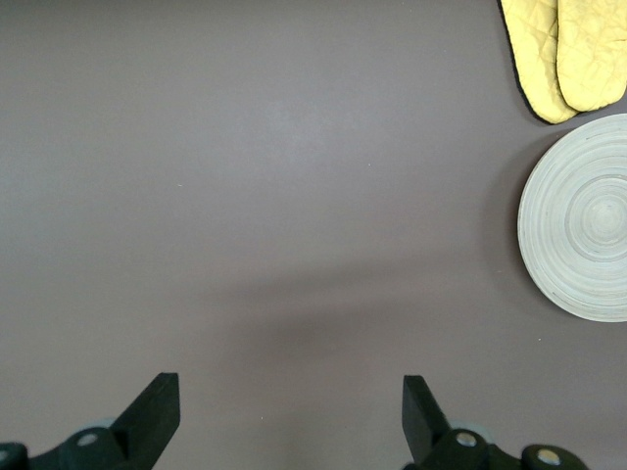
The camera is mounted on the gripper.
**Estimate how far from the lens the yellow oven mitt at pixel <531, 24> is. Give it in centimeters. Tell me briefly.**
The yellow oven mitt at pixel <531, 24> sits about 52.4 centimetres away.

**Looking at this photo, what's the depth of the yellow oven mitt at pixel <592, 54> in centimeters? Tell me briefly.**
Looks like 52.9 centimetres.

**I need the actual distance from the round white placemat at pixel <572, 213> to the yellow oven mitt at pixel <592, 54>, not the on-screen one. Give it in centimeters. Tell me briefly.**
It's about 22.4 centimetres.

